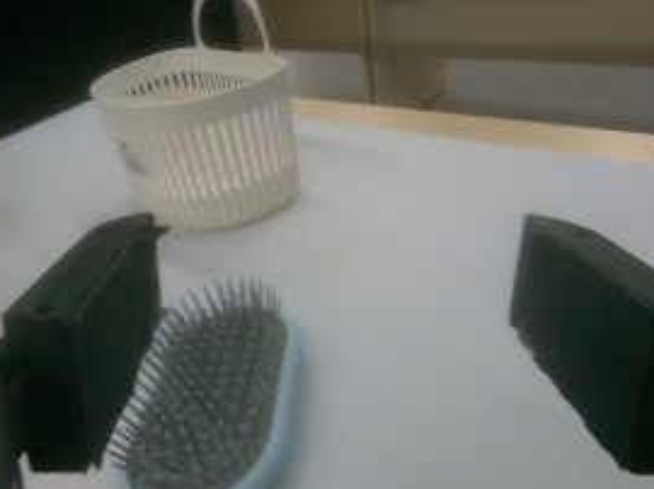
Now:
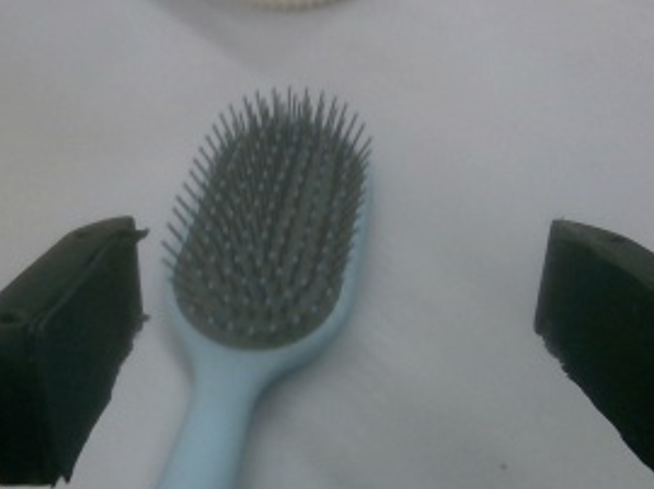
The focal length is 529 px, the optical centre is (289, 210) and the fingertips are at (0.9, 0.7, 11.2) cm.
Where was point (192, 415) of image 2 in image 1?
out of view
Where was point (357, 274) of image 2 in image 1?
[292, 416]
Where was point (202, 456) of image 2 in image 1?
out of view
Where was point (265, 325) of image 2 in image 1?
[201, 477]
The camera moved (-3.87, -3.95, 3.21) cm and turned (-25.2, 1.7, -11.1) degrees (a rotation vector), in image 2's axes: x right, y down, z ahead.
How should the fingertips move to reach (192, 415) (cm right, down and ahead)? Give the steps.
Match in image 1: out of view, so can't triangulate
Depth by eye ≈ 17.1 cm
Right of the camera = (x − centre x) × depth ÷ focal length = (192 − 289) × 17.1 ÷ 529 = -3.1 cm
Down from the camera = (y − centre y) × depth ÷ focal length = (415 − 210) × 17.1 ÷ 529 = 6.6 cm
Offset = (right, down, depth) − fingertips = (-3.1, 6.6, 17.1) − (0.9, 0.7, 11.2) = (-4.0, 5.9, 5.9) cm
If I closed now, would that point be between the fingertips? no
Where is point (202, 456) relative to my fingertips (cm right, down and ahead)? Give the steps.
Match in image 1: out of view, so can't triangulate
Depth by eye ≈ 16.2 cm
Right of the camera = (x − centre x) × depth ÷ focal length = (202 − 289) × 16.2 ÷ 529 = -2.7 cm
Down from the camera = (y − centre y) × depth ÷ focal length = (456 − 210) × 16.2 ÷ 529 = 7.5 cm
Offset = (right, down, depth) − fingertips = (-2.7, 7.5, 16.2) − (0.9, 0.7, 11.2) = (-3.6, 6.8, 5.0) cm
If I closed now, would that point be between the fingertips? no
